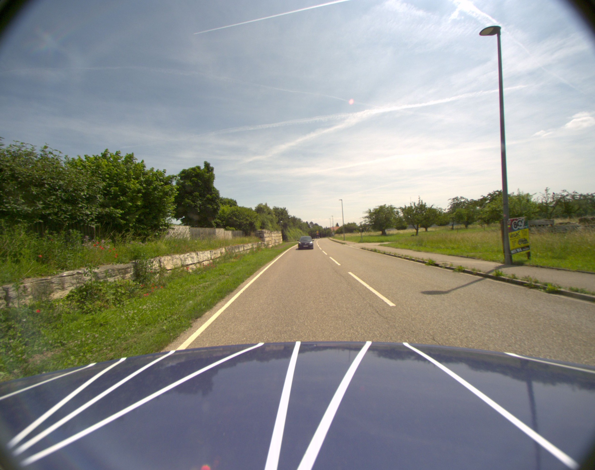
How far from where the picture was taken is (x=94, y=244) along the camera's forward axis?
7296mm

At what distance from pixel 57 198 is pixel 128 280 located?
3.05 metres

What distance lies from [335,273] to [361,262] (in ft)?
11.3

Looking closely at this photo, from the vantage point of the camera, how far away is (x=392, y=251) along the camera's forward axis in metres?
14.7

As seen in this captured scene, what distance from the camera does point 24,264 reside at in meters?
4.57

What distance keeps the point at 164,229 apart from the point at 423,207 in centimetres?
3590

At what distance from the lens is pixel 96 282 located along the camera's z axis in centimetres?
507

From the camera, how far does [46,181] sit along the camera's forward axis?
5.57 metres

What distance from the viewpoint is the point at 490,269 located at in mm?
7259

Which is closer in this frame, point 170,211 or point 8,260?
point 8,260

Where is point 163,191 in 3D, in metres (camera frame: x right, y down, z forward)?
(-5.90, -2.02, 9.14)

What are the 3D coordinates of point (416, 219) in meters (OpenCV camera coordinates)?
(18.33, -2.83, 32.36)

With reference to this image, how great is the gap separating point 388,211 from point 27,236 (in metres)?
52.4

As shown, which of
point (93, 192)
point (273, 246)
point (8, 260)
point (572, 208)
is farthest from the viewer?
point (572, 208)

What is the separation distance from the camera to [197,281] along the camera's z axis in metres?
7.81

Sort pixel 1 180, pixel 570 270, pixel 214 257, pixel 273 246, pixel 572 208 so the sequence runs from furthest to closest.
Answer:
pixel 572 208 → pixel 273 246 → pixel 214 257 → pixel 570 270 → pixel 1 180

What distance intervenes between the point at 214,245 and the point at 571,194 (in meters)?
57.7

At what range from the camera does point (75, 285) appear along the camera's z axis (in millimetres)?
4652

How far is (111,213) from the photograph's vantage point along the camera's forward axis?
724cm

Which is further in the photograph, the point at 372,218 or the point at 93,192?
the point at 372,218

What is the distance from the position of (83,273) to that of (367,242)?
88.9ft

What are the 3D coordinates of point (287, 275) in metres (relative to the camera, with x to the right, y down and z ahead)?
(-0.47, 1.59, 8.75)
